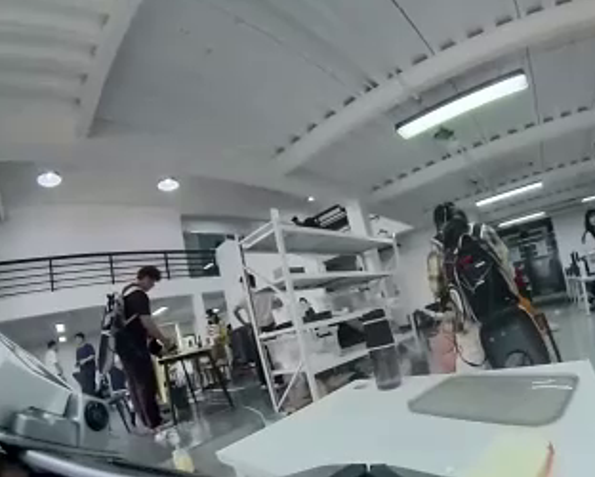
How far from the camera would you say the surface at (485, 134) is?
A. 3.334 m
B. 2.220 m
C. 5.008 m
A
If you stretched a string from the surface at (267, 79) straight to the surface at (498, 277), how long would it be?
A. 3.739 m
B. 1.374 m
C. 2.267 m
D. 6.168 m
C
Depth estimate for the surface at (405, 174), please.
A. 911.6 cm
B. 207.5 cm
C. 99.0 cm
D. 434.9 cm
D
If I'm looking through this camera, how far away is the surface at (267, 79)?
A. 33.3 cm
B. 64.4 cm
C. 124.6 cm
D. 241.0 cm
D
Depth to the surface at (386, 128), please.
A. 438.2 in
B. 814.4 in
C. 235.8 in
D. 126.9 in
D
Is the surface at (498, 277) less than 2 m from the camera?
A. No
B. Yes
B
